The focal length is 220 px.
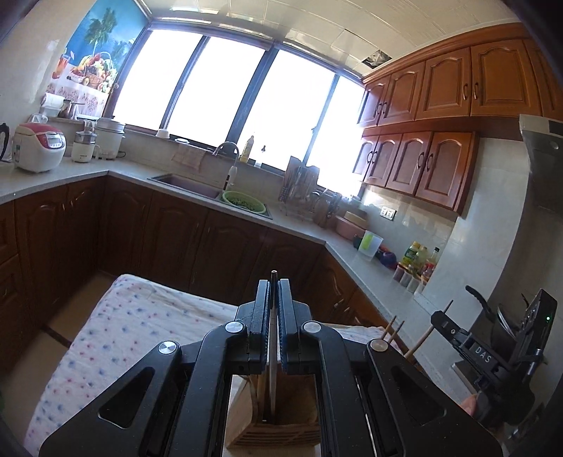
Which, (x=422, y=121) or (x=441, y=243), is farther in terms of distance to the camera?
(x=441, y=243)

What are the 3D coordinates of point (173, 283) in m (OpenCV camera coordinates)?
(-0.639, 0.345, 1.301)

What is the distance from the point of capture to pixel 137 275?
1255 millimetres

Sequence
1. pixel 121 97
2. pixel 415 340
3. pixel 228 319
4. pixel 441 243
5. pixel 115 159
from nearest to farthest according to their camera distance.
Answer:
pixel 228 319, pixel 415 340, pixel 441 243, pixel 115 159, pixel 121 97

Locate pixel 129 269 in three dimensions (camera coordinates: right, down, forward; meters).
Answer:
(-0.961, 0.261, 1.235)

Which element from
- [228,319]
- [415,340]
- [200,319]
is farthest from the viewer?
[415,340]

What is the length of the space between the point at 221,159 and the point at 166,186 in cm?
59.3

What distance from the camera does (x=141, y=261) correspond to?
4.027 feet

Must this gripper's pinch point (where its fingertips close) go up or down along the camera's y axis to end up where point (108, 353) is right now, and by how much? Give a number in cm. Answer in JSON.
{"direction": "down", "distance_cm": 16.5}

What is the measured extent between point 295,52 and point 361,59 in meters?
0.623

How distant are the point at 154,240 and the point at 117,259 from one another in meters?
0.359

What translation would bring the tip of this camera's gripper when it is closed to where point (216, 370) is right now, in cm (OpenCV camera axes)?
(-1.6, 0.8, -7.5)

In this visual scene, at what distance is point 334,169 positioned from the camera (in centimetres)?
193.7

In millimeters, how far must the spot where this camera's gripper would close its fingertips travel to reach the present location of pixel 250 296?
1327

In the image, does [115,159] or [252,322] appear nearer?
[252,322]

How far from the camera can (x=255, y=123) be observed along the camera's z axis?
1745 mm

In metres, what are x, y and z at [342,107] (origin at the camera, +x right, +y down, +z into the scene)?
(0.697, -1.192, 1.774)

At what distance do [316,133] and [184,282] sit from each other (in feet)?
5.414

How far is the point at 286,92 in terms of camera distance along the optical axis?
1688 millimetres

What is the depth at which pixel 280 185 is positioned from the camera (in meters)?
1.734

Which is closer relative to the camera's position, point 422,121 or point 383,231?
point 422,121

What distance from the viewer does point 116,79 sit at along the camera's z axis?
1.290m

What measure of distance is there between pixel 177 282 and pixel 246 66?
190.3cm

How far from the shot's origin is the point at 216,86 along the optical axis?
1.604 meters

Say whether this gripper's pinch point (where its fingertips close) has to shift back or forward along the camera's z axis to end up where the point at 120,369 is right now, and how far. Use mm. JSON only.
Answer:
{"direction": "forward", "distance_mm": 90}

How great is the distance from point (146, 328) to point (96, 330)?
4.03 inches

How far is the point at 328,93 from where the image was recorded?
1.717m
